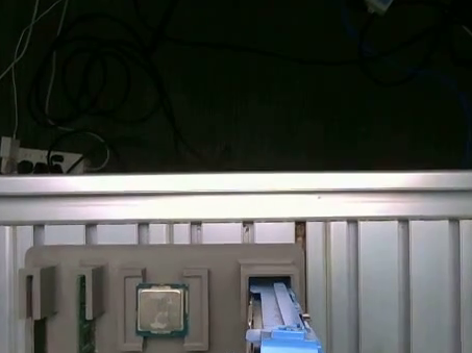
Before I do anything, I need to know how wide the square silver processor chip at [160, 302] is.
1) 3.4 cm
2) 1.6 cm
1)
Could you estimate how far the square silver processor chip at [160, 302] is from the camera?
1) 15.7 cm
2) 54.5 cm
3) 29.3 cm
3)
